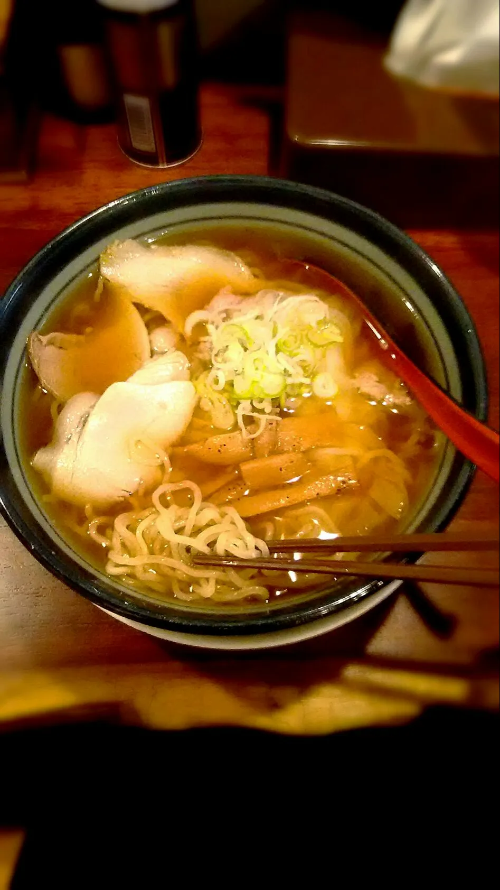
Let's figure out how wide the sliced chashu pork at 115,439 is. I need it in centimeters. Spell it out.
six centimetres
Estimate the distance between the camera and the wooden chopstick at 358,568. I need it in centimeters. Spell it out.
thirty-three centimetres
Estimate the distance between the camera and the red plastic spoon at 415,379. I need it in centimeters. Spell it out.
forty-one centimetres
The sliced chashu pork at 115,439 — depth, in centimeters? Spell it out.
forty centimetres
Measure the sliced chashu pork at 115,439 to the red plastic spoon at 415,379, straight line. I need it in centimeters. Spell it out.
fifteen centimetres
